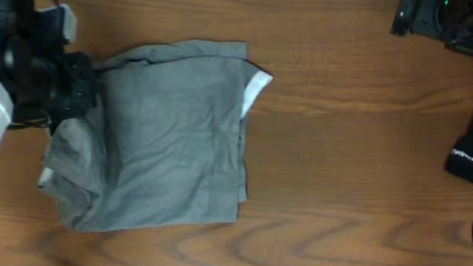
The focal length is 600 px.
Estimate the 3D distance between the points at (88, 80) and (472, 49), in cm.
46.3
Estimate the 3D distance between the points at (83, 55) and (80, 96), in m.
0.04
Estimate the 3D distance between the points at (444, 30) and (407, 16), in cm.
5.6
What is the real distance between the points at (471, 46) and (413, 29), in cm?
7.2
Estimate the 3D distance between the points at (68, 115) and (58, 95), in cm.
4.4
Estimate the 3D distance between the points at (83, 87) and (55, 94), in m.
0.03
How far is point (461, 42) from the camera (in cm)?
73.4
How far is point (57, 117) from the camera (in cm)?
67.6
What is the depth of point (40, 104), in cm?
63.2
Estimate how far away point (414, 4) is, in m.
0.76
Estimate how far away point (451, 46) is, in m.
0.74
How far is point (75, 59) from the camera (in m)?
0.66
